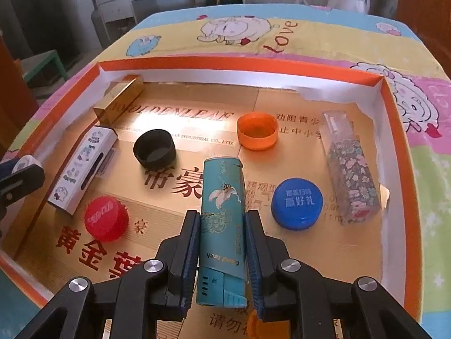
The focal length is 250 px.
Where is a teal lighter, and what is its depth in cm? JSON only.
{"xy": [223, 220], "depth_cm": 11.7}
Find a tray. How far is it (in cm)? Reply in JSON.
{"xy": [397, 135], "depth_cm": 14.0}
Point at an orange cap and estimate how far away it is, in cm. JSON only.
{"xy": [256, 131], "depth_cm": 18.4}
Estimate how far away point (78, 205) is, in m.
0.163
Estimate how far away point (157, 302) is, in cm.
6.7
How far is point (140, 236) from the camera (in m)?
0.145
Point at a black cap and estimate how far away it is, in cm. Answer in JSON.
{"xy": [155, 149], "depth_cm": 18.2}
